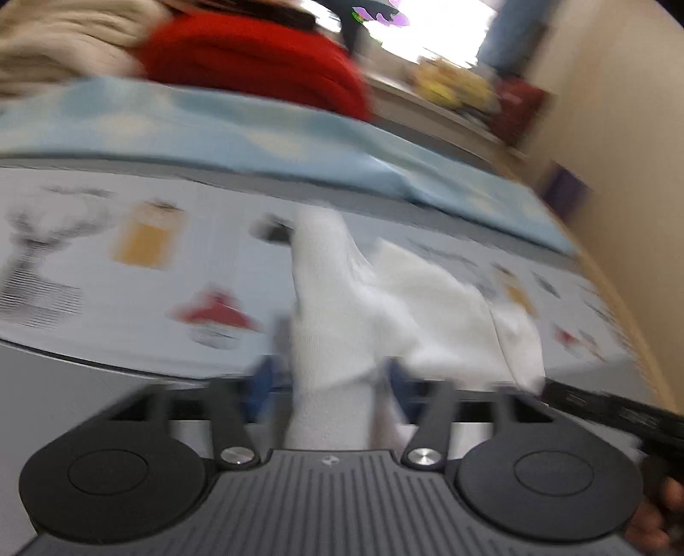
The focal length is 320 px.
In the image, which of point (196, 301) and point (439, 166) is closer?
point (196, 301)

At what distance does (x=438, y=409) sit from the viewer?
81 mm

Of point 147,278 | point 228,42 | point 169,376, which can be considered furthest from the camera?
point 228,42

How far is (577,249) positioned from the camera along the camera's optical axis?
0.879 meters

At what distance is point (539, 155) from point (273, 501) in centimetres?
178.3

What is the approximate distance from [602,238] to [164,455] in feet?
5.357

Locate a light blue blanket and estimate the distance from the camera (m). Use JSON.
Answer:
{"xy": [214, 133], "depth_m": 0.537}

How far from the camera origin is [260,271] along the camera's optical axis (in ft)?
1.212

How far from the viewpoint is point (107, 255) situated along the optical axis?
11.82 inches

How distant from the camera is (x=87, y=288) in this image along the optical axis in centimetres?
26.3

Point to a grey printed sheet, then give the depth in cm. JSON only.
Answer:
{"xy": [107, 274], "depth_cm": 28.4}

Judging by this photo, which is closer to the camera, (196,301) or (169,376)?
(169,376)

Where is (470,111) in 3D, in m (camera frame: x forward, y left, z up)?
(1.251, -0.642, 0.837)

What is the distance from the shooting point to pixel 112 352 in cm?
23.4

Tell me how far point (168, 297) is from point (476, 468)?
31.6 cm

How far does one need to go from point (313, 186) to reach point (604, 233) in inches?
53.55

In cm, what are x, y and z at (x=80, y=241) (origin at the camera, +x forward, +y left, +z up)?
(29.4, 30.7, 5.7)

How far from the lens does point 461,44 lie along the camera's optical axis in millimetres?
1553

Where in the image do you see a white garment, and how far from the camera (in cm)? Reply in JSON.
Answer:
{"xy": [428, 308], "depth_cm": 18.5}

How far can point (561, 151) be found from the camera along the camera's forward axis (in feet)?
4.091
